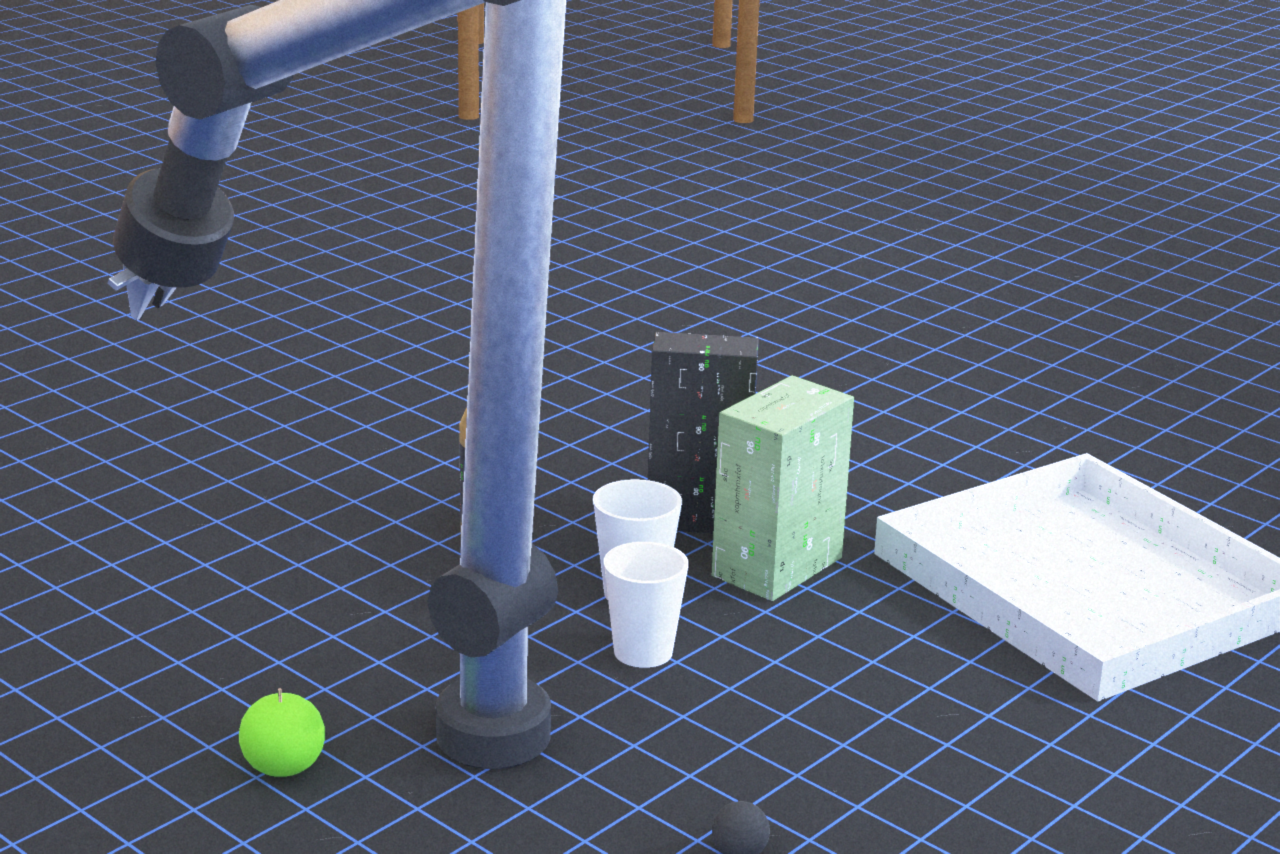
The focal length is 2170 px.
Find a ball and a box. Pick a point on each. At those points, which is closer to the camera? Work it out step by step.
Ball: pixel (740, 829), depth ≈ 146.6 cm
Box: pixel (693, 412), depth ≈ 186.5 cm
Comparison: 146.6 < 186.5
Answer: ball
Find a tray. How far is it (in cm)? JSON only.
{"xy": [1089, 573], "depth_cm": 186.1}
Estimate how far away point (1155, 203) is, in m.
2.741
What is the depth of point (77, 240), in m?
2.520
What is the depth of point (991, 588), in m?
1.766
